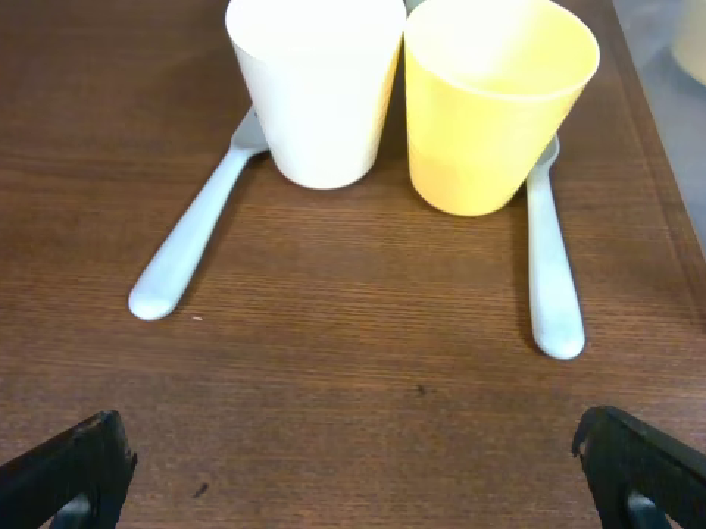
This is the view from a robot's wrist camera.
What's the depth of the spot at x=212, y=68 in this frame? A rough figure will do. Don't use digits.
Three hundred seventeen millimetres.

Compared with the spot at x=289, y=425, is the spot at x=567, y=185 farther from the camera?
Yes.

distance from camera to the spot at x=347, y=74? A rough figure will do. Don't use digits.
One hundred eighty-eight millimetres.

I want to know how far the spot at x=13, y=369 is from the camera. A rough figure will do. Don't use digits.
Two hundred four millimetres.

